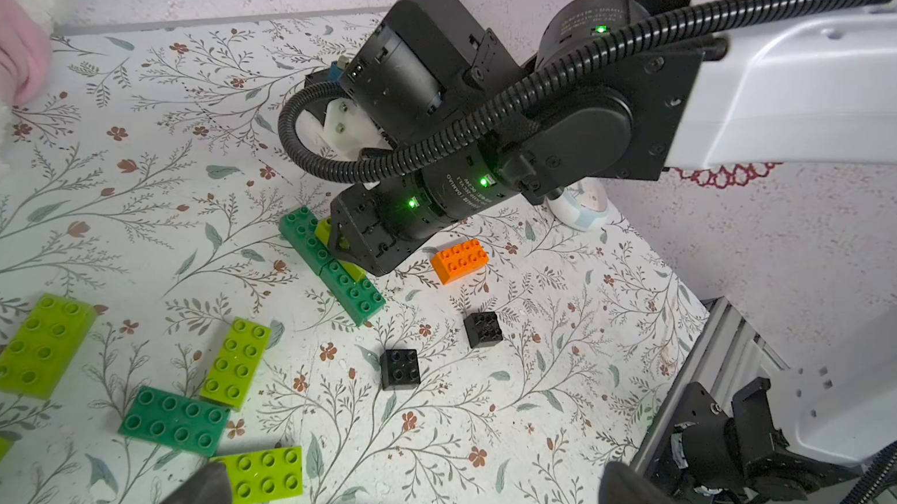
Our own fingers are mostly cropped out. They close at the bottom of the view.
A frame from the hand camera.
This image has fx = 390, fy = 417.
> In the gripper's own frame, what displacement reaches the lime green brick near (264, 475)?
In the tool frame, the offset from the fingertips to the lime green brick near (264, 475) is 4.5 inches left, 6.8 inches down and 4.9 inches forward.
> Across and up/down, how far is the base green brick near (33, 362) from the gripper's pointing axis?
It's 10.5 inches left and 3.6 inches down in the gripper's frame.
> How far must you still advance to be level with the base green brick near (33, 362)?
5.8 inches in the pointing direction.
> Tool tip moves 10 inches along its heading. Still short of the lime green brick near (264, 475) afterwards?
No.
